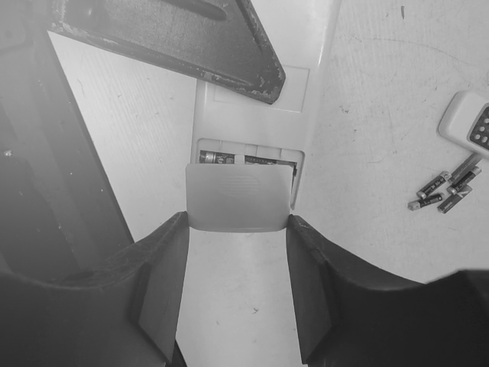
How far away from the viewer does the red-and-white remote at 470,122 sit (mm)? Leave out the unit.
329
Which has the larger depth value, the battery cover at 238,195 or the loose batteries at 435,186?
loose batteries
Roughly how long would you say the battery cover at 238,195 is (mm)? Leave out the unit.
48
